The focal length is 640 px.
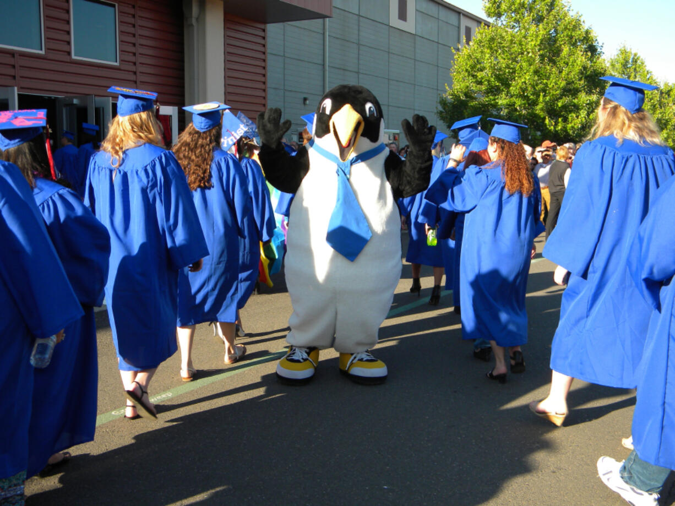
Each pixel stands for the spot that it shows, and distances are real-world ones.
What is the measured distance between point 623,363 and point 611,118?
4.54 feet

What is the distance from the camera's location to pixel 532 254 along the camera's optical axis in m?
5.03

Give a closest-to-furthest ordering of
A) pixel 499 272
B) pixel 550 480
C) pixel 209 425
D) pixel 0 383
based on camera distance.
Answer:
pixel 0 383, pixel 550 480, pixel 209 425, pixel 499 272

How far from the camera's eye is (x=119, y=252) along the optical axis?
362cm

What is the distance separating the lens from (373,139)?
4.54 m

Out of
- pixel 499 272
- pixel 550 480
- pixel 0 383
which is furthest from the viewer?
pixel 499 272

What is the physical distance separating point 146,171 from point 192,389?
1.68m

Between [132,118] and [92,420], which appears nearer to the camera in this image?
[92,420]

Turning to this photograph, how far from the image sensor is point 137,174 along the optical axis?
3.64m

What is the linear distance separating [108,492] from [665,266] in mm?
2693

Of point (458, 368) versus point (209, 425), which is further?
point (458, 368)

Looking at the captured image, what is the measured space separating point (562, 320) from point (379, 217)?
140 centimetres

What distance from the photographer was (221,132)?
4906 millimetres

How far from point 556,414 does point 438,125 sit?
31214 millimetres

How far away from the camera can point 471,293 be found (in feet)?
15.9

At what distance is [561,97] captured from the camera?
26625 millimetres

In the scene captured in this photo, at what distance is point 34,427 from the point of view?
9.13ft

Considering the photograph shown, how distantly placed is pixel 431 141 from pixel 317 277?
1208 millimetres

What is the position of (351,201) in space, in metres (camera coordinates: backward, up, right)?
(-4.35, 0.35, 0.09)

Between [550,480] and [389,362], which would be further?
[389,362]

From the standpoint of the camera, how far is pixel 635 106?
364 cm

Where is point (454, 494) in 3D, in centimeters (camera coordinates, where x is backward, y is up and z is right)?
(-313, -117, 57)

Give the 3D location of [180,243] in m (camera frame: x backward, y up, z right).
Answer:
(-3.71, 0.06, -0.90)
